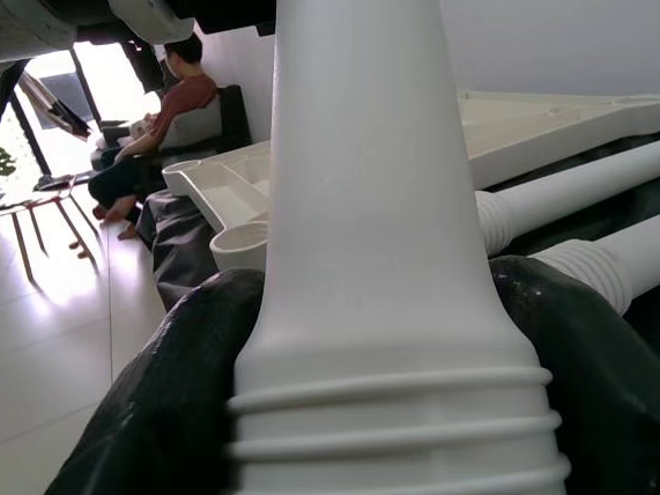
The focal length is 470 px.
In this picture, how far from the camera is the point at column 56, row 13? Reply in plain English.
Measured from the camera, the point at column 56, row 13 is 14.6 centimeters away.
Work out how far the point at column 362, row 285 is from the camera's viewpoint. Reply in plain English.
The scene depth at the point at column 362, row 285 is 6.3 centimeters.
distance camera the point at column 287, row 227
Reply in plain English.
Measured from the camera, the point at column 287, row 227 is 7.1 centimeters away.
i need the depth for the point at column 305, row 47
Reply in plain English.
The point at column 305, row 47 is at a depth of 7.9 centimeters.
